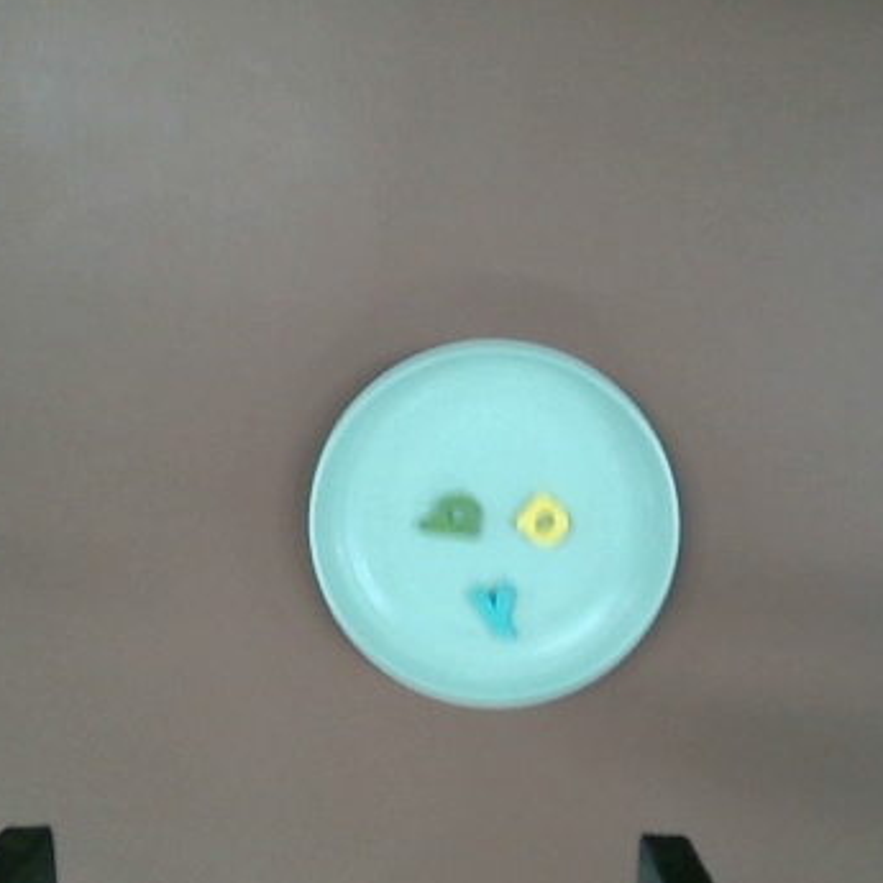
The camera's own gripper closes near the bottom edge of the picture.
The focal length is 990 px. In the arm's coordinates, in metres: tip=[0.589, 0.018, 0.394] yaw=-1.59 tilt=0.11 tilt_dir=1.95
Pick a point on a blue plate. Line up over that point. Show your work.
Blue plate: at (497, 518)
Spot straight below the gripper: (468, 490)
Error right in the image: about 0.016 m
Error up in the image: about -0.016 m
Image right, in the arm's axes = (cos(yaw), sin(yaw)) = (cos(-1.59), sin(-1.59)) = (-0.019, -1.000)
Image up, in the arm's axes = (-sin(yaw), cos(yaw)) = (1.000, -0.019)
Move = error right * image right + error up * image up = 0.016 * (-0.019, -1.000) + (-0.016) * (1.000, -0.019) = (-0.016, -0.016) m
Target = tip + move = (0.589, 0.018) + (-0.016, -0.016) = (0.573, 0.002) m
Distance to move = sqrt((-0.016)^2 + (-0.016)^2) = 0.023 m
Already lined up (within 0.02 m)? 0.023 >= 0.02, so no
